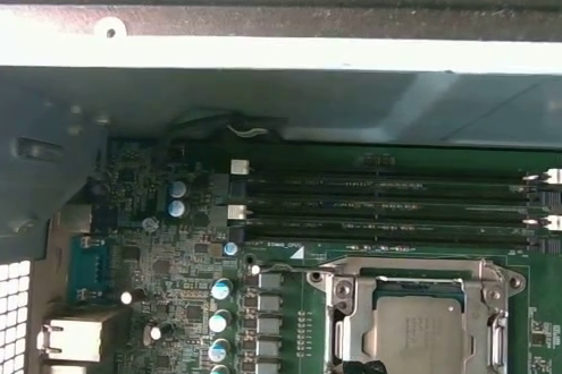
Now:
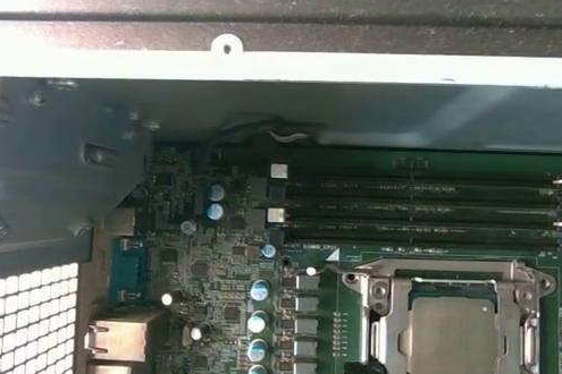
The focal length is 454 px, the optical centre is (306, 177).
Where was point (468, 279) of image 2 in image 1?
[435, 278]
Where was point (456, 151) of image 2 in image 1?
[424, 146]
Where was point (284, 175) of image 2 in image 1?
[244, 171]
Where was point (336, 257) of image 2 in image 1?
[301, 255]
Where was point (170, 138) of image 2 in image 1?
[130, 134]
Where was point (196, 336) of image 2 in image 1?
[156, 335]
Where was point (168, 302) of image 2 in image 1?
[128, 300]
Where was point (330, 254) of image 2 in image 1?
[295, 252]
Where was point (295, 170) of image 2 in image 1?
[259, 166]
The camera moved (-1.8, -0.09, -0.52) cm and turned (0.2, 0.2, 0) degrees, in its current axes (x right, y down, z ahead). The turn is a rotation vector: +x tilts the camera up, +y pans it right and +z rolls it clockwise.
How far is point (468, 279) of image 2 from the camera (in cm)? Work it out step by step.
Same point in image 1: (435, 278)
Lens distortion: small
Corrected for the turn = (435, 278) rotated by (-0.2, -0.2, 0) degrees = (433, 280)
Shift in x = 433 − 468 = -35 px
Pixels from centre = 433 − 306 = 127 px
Depth = (focal length × move right − pixels from centre × move ahead) ÷ shift = (454 × (-1.8) − 127 × (-0.52)) ÷ (-35) = (-817.2 − (-66.04)) ÷ (-35) = -751.16 ÷ (-35) = 21.5 cm
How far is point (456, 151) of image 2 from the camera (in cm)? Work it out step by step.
Same point in image 1: (424, 146)
Lens distortion: small
Corrected for the turn = (424, 146) rotated by (-0.2, -0.2, 0) degrees = (422, 148)
Shift in x = 422 − 456 = -34 px
Pixels from centre = 422 − 306 = 116 px
Depth = (focal length × move right − pixels from centre × move ahead) ÷ shift = (454 × (-1.8) − 116 × (-0.52)) ÷ (-34) = (-817.2 − (-60.32)) ÷ (-34) = -756.88 ÷ (-34) = 22.3 cm
